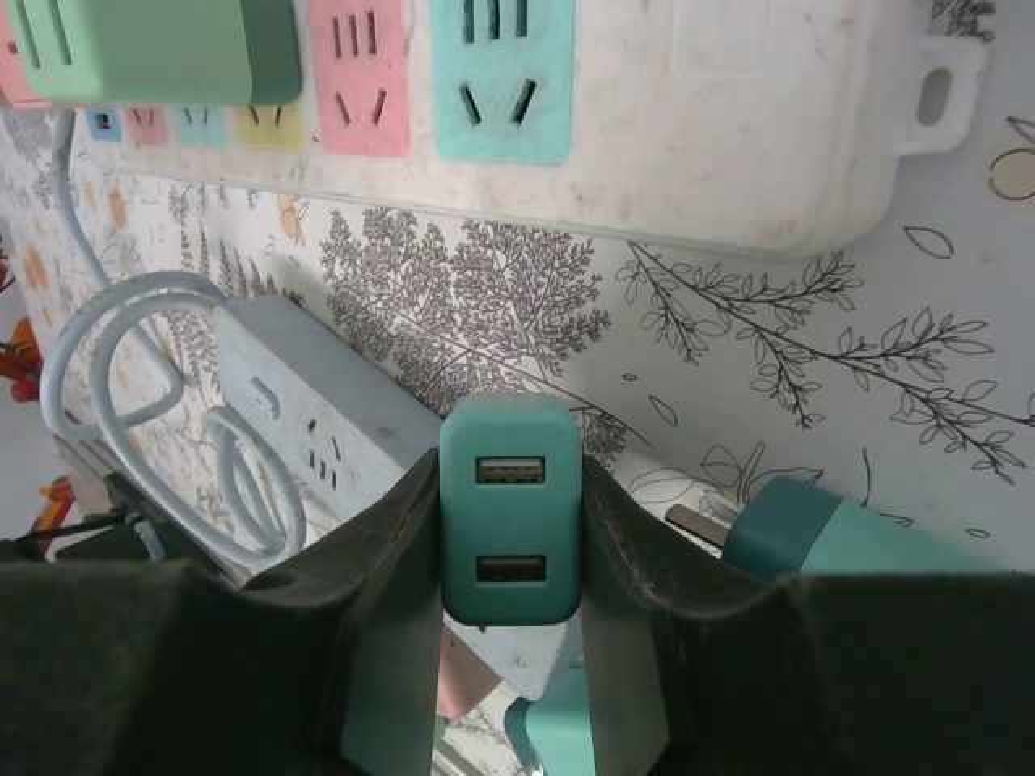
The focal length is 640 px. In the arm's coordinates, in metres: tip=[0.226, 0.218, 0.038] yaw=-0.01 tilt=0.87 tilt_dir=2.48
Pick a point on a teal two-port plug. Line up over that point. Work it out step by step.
Teal two-port plug: at (510, 508)
Spot straight below the gripper: (582, 431)
Offset right in the image ≈ 0.023 m, ignoring height (the point only appears left of the landing spot because of the viewpoint)
Offset up in the image ≈ 0.010 m, ignoring height (the point only appears below the landing spot because of the viewpoint)
Image right, in the arm's axes = (cos(yaw), sin(yaw)) = (cos(-0.01), sin(-0.01)) = (1.000, -0.010)
Image up, in the arm's axes = (-sin(yaw), cos(yaw)) = (0.010, 1.000)
Move = offset right × image right + offset up × image up = 0.023 × (1.000, -0.010) + 0.010 × (0.010, 1.000) = (0.023, 0.010) m
Goal = tip + move = (0.226, 0.218) + (0.023, 0.010) = (0.249, 0.228) m
Distance to move = √(0.023² + 0.010²) = 0.025 m
Lined up already (within 0.02 m)? 0.025 ≥ 0.02, so no
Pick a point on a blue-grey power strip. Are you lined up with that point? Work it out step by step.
Blue-grey power strip: at (322, 404)
Spot straight below the gripper: (582, 431)
Offset right in the image ≈ -0.078 m
Offset up in the image ≈ -0.007 m, ignoring height (the point only appears above the landing spot because of the viewpoint)
Image right, in the arm's axes = (cos(yaw), sin(yaw)) = (cos(-0.01), sin(-0.01)) = (1.000, -0.010)
Image up, in the arm's axes = (-sin(yaw), cos(yaw)) = (0.010, 1.000)
Move = offset right × image right + offset up × image up = -0.078 × (1.000, -0.010) + (-0.007) × (0.010, 1.000) = (-0.078, -0.006) m
Goal = tip + move = (0.226, 0.218) + (-0.078, -0.006) = (0.148, 0.212) m
Distance to move = √((-0.078)² + (-0.006)²) = 0.078 m
Lined up (within 0.02 m)? 0.078 ≥ 0.02, so no
